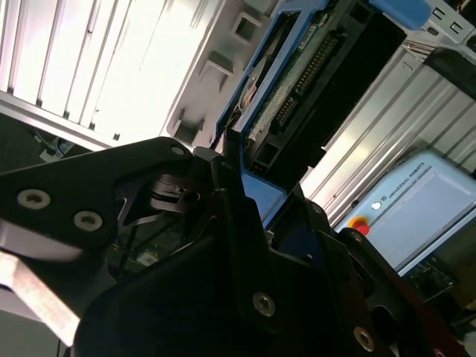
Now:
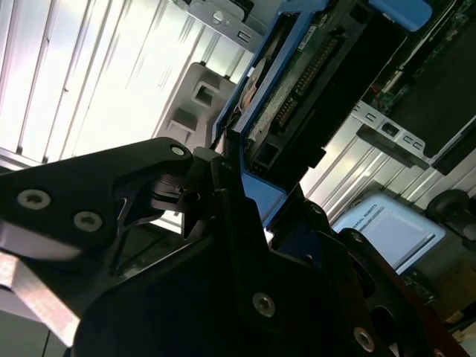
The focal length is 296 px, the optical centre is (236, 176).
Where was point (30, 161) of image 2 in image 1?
[51, 115]
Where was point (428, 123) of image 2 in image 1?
out of view
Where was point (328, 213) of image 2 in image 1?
[366, 178]
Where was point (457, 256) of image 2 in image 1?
out of view
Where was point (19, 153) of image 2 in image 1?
[39, 106]
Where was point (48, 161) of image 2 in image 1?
[69, 116]
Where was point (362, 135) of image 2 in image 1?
[432, 63]
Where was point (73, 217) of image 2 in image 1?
on the gripper
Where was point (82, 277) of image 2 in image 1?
on the gripper
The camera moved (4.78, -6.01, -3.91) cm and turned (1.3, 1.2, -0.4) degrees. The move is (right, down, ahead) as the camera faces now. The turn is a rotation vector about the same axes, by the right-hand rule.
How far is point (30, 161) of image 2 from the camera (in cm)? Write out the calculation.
Same point in image 1: (51, 115)
Lens distortion: small
With the camera's turn undone = (51, 115) rotated by (-1.3, -1.2, 0.4) degrees = (44, 120)
Shift in y = 120 − 161 = -41 px
Pixels from centre = 120 − 176 = -56 px
Depth = (focal length × move down − pixels from centre × move ahead) / shift = (296 × (-6.01) − (-56) × (-3.91)) / (-41) = (-1778.96 − 218.96) / (-41) = -1997.92 / (-41) = 48.7 cm
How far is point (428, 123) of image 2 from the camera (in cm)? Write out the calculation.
Same point in image 1: out of view, so can't triangulate
Estimated depth ≈ 36.5 cm
